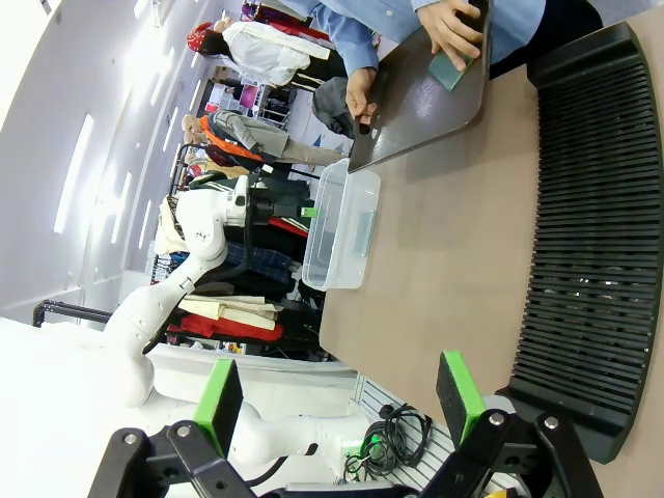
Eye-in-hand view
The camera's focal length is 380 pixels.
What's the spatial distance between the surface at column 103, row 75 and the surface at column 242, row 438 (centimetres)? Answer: Around 362.8 cm, point to point.
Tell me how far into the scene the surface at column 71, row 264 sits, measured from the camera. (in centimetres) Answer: About 325.2 cm.
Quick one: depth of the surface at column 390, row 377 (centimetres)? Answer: Approximately 71.4 cm.
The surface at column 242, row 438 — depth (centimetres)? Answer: 83.9 cm.
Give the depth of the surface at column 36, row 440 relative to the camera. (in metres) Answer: I'd say 1.459 m.
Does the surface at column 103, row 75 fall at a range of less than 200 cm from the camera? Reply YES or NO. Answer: NO
